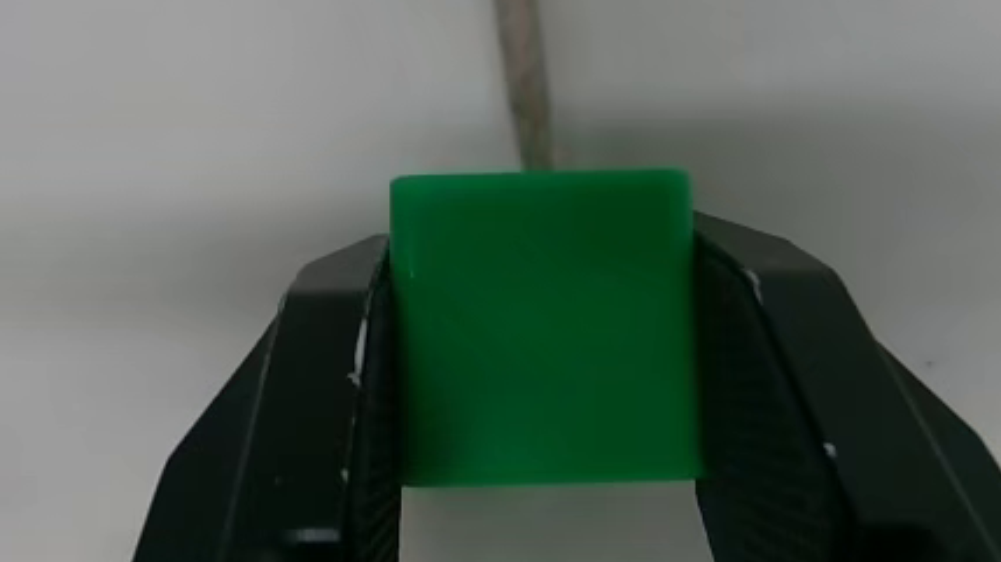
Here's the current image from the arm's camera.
Input: What does the dark green block measure across?
Output: Approximately 0.026m
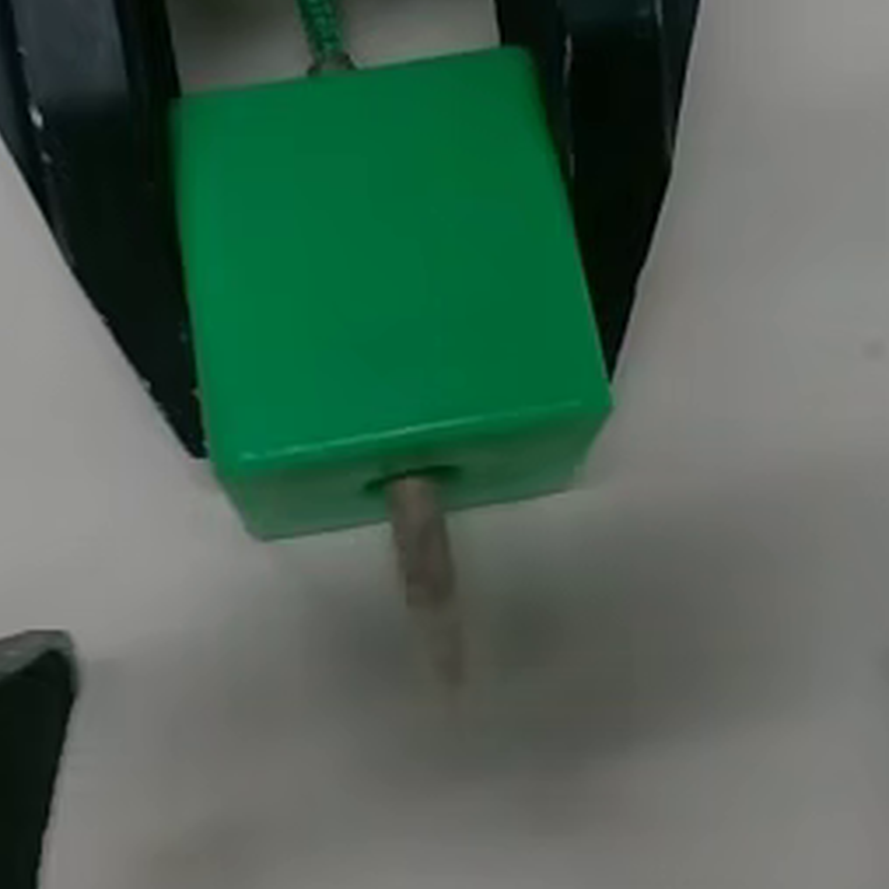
Input: What does the light green block measure across?
Output: Approximately 0.028m
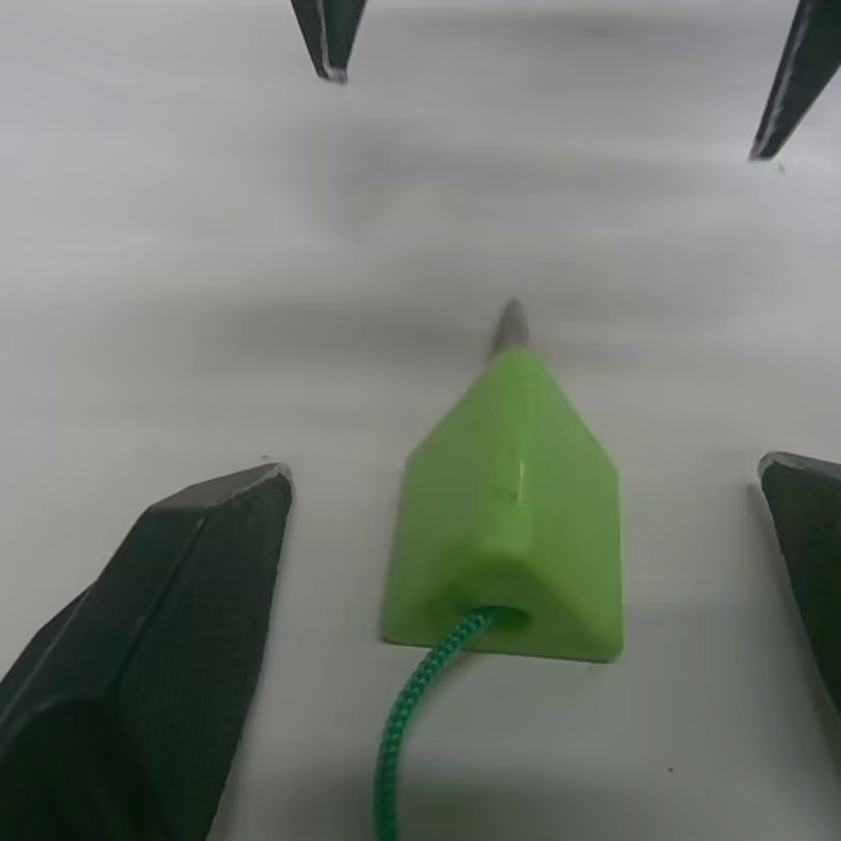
Input: What does the light green triangular block measure across?
Output: Approximately 0.030m
